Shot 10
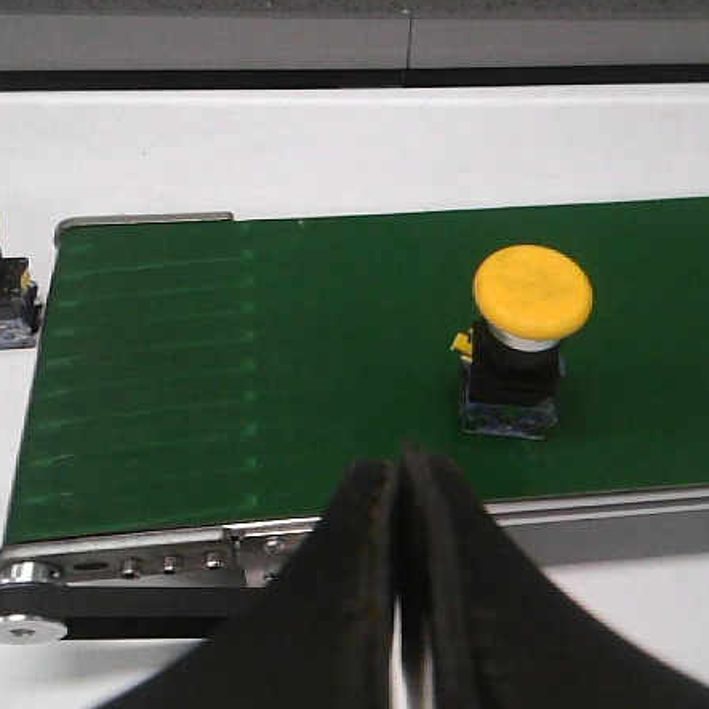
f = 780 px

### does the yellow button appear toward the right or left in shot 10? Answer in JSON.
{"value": "right"}

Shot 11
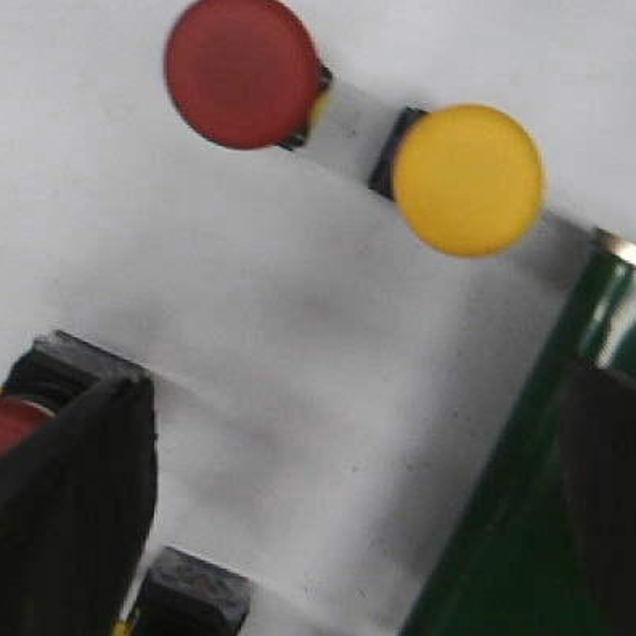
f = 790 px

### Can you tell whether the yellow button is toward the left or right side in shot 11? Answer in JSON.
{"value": "right"}

